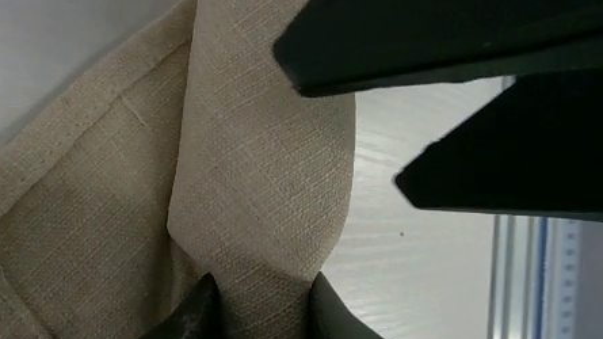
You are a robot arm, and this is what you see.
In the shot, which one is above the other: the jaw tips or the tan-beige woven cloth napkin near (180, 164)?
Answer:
The tan-beige woven cloth napkin near (180, 164)
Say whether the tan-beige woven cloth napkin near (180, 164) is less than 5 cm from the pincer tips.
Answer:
Yes
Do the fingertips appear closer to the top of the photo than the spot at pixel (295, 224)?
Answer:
No
